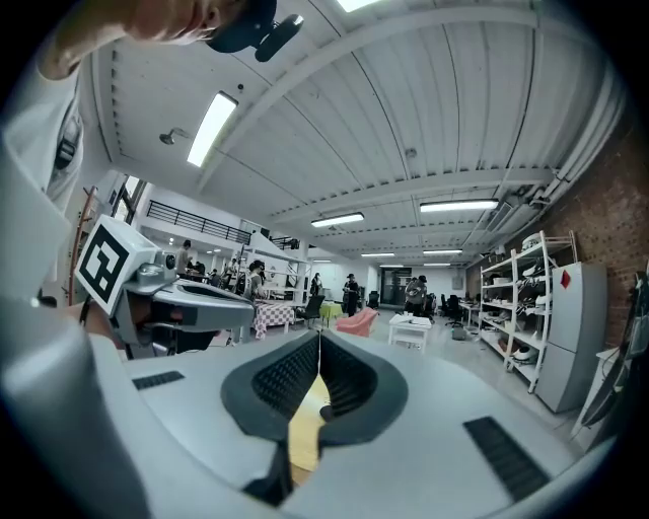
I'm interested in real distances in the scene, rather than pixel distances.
distance from point <395, 203> to point <407, 252> is roughly 3.2 meters
A string stretched from point <298, 223> to point <213, 164> would measure 2.7 meters.
The direct distance between point <442, 166> and point <331, 146> works out to 1.5 meters.
From the viewpoint of this photo, point <298, 223> is 4.3 meters away.
From the lens, point <238, 134> is about 1.3 meters away.
Comparing how far point <407, 252> and point <331, 146> are from the camera, the nearer is point <331, 146>.
The z-distance from the camera to point <395, 203> is 2.7 meters.
